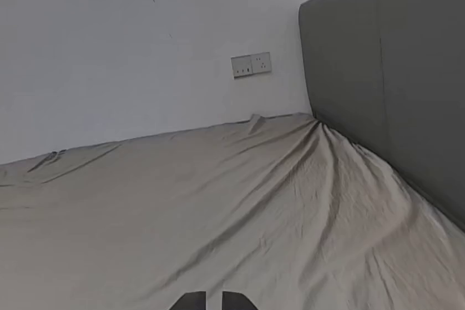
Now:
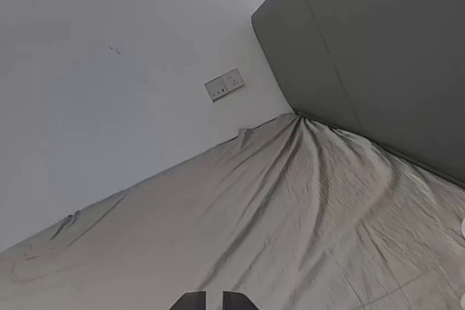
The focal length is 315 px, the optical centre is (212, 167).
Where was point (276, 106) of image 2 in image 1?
[296, 102]
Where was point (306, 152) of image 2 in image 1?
[320, 159]
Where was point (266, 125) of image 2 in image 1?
[281, 118]
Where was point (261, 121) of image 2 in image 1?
[277, 112]
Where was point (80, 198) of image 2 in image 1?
[70, 138]
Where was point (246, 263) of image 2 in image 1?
[235, 258]
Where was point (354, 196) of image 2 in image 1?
[367, 221]
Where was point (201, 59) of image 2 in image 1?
[235, 32]
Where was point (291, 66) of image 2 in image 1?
[327, 67]
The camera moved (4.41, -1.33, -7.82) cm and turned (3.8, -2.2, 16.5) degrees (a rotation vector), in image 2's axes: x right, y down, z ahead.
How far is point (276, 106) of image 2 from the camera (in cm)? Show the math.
Match in image 1: (296, 102)
Lens distortion: small
Corrected for the turn = (296, 102) rotated by (-3.8, 2.2, -16.5) degrees = (289, 100)
Shift in x = 289 − 276 = 13 px
Pixels from centre = 289 − 212 = 77 px
Depth = (focal length × move right − pixels from centre × move ahead) / shift = (315 × 4.41 − 77 × (-7.82)) / 13 = (1389.15 − (-602.14)) / 13 = 1991.29 / 13 = 153.2 cm
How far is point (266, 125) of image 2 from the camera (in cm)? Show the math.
Match in image 1: (281, 118)
Lens distortion: small
Corrected for the turn = (281, 118) rotated by (-3.8, 2.2, -16.5) degrees = (279, 119)
Shift in x = 279 − 266 = 13 px
Pixels from centre = 279 − 212 = 67 px
Depth = (focal length × move right − pixels from centre × move ahead) / shift = (315 × 4.41 − 67 × (-7.82)) / 13 = (1389.15 − (-523.94)) / 13 = 1913.09 / 13 = 147.2 cm
